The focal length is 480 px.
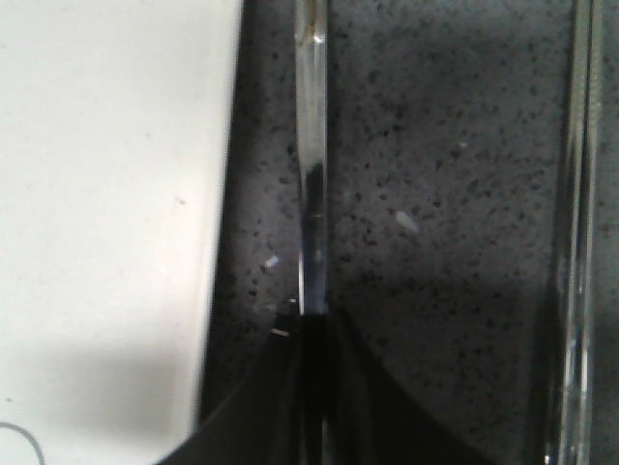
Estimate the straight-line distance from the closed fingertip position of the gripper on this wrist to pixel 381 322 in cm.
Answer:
2.1

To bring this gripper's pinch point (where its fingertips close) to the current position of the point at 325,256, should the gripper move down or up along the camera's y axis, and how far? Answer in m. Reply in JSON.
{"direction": "up", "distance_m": 0.023}

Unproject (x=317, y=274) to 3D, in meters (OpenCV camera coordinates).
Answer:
(0.003, 0.014, 0.125)

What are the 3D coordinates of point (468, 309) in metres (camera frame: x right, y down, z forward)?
(0.044, 0.024, 0.129)

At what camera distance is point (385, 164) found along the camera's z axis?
0.417 ft

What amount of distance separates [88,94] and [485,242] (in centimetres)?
11.0

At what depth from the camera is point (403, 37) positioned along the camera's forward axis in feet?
0.42

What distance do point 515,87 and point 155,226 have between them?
0.10 metres

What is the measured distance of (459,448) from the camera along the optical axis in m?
0.07

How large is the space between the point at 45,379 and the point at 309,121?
94mm

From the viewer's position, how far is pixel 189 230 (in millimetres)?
122

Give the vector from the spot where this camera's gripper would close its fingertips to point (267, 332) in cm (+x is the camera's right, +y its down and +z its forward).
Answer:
(-1.3, -0.3, 0.9)

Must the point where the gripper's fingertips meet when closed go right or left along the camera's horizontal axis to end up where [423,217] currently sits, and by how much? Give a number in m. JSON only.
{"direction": "right", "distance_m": 0.028}

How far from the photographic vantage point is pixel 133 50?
12.1cm

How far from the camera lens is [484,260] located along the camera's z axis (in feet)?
0.42

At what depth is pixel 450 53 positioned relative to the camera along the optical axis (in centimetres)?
12.8

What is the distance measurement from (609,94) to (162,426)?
148mm

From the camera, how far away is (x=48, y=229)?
0.12m

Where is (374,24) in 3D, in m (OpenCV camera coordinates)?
(0.018, -0.052, 0.127)

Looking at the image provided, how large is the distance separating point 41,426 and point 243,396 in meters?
0.07

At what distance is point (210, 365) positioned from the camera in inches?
4.91
